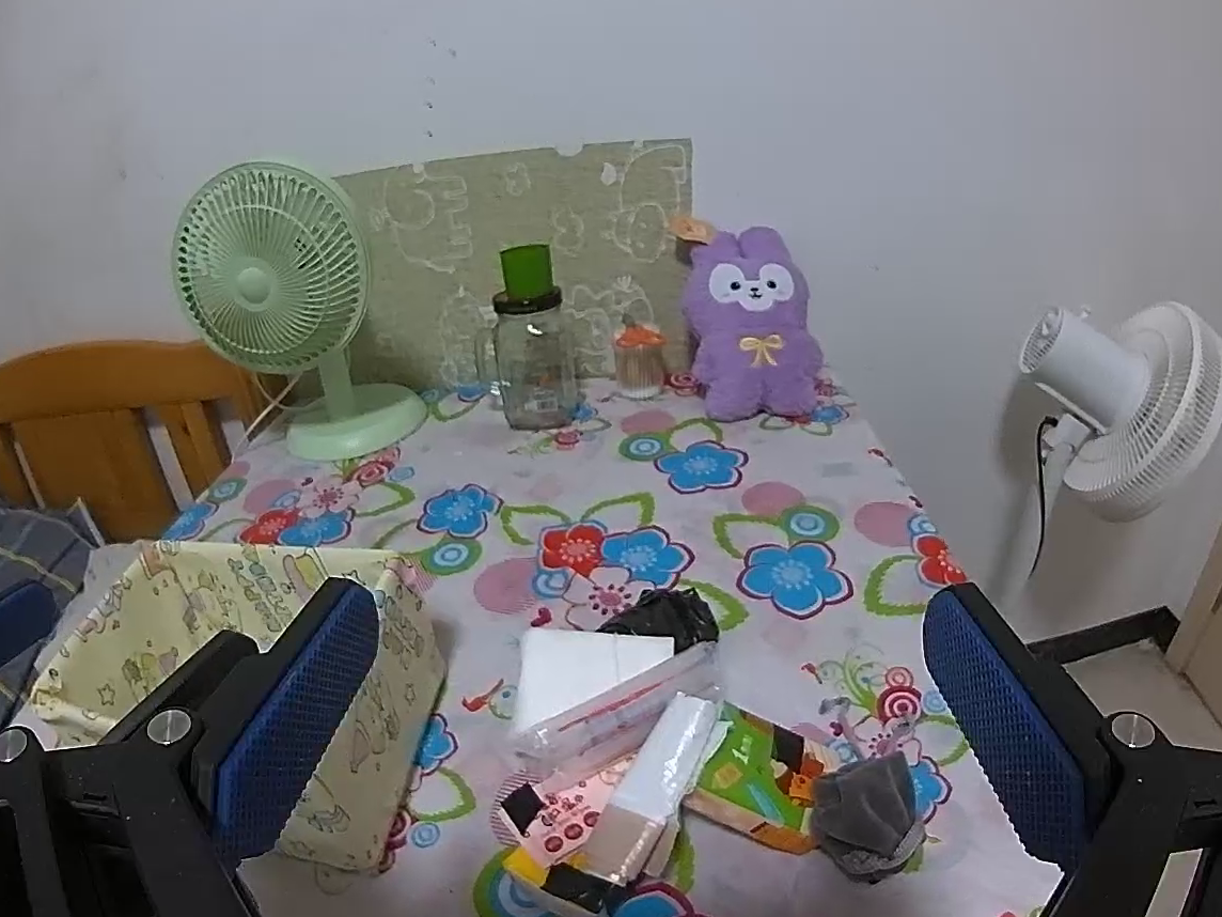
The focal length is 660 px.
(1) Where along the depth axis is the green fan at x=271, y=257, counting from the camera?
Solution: About 0.525 m.
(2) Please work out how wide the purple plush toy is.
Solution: Something like 0.122 m.
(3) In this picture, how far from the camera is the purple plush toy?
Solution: I'd estimate 0.690 m.
